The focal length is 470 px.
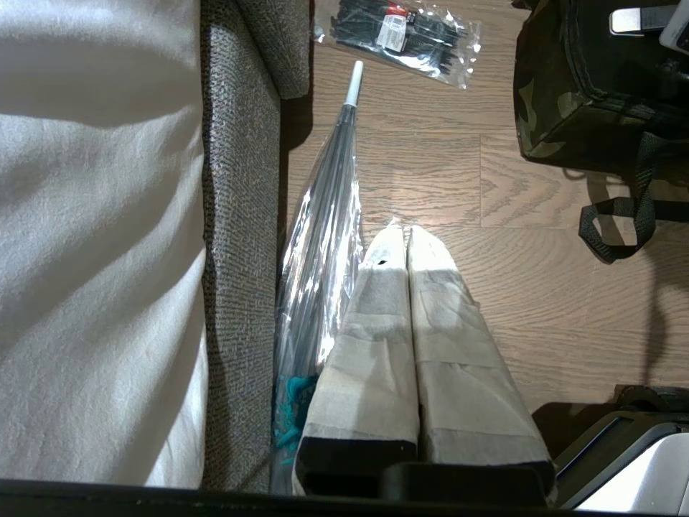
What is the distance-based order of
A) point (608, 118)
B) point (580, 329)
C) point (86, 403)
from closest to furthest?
point (86, 403)
point (608, 118)
point (580, 329)

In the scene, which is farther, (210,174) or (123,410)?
(210,174)

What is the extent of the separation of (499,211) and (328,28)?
36.5cm

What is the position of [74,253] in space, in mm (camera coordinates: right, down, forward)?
(-104, -2, 181)

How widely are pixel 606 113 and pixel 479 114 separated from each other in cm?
18.8

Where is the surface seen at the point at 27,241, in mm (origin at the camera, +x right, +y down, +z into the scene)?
(-106, -6, 159)

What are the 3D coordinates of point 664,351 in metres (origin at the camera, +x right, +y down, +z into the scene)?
(0.443, 0.129, 0.625)

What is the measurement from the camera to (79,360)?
189 millimetres

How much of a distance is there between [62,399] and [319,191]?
500 mm

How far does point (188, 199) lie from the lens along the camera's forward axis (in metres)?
0.286

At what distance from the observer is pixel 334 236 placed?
2.072 ft

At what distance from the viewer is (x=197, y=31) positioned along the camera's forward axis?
0.315 m

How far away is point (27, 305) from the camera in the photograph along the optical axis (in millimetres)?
161

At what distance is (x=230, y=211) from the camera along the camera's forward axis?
1.177 feet

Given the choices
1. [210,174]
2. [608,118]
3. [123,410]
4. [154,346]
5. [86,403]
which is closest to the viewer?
[86,403]

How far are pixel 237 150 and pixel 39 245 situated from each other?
22.9 cm

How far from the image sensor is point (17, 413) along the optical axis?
0.157m

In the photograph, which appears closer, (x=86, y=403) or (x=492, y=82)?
(x=86, y=403)

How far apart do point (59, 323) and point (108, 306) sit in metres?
0.031

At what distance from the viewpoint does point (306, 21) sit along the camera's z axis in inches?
19.88

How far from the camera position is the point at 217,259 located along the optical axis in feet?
1.123

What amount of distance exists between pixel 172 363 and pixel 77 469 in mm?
80

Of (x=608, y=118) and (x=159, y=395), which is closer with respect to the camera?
(x=159, y=395)
